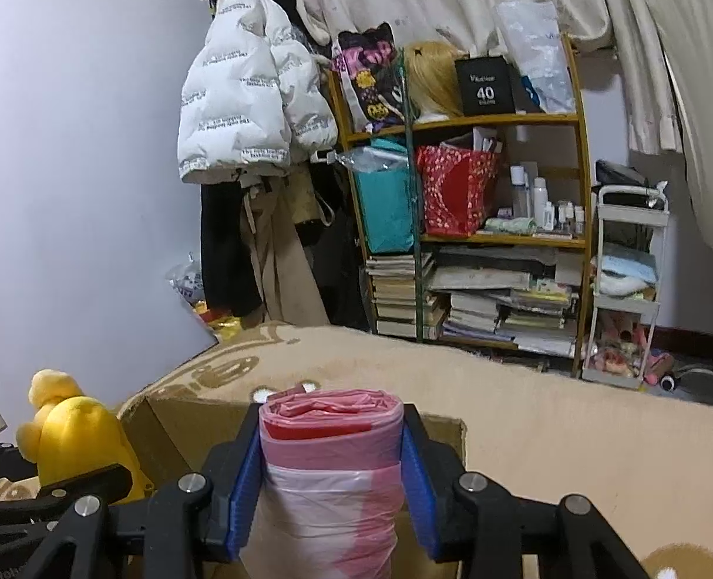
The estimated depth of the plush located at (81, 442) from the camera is 12.5cm.
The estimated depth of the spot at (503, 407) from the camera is 34.7cm.
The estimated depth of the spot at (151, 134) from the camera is 109.1cm.
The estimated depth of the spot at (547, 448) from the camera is 28.1cm.
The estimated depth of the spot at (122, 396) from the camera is 107.8cm.
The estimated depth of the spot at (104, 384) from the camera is 102.1cm.
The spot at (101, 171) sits 96.4cm from the camera.
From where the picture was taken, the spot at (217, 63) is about 79.8cm away.
